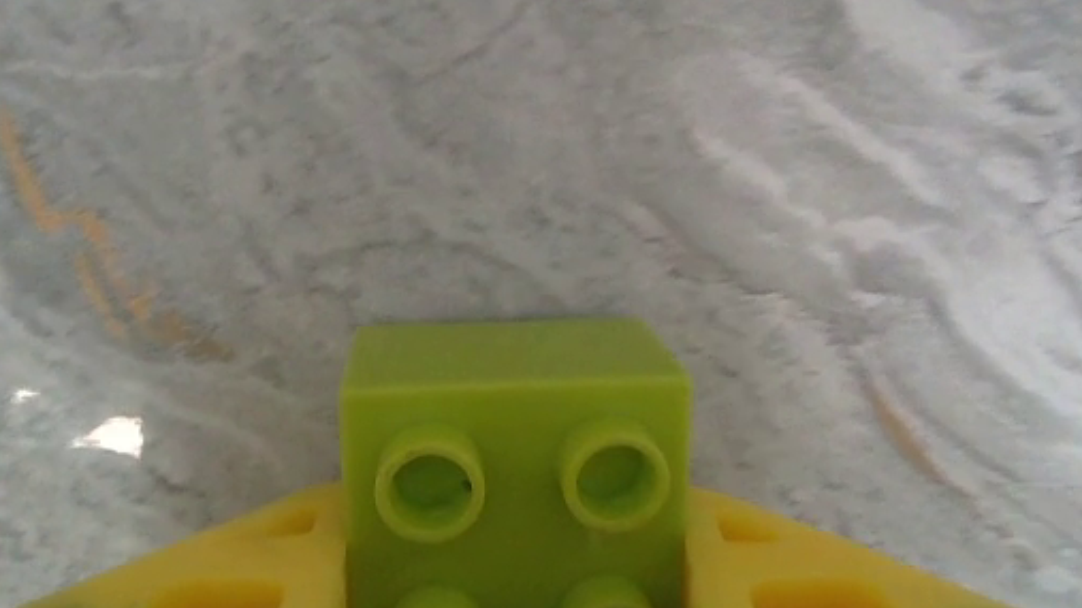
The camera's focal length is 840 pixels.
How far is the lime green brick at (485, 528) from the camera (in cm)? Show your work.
Actual size ≈ 2.9 cm
Endpoints: (348, 528), (681, 528)
Size in pixels = 681 - 348 = 333 px
Distance from the camera = focal length * actual size / size in pixels = 840 * 2.9 / 333 = 7.3 cm
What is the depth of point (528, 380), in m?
0.073
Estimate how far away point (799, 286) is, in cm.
9.9
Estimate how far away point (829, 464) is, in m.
0.103
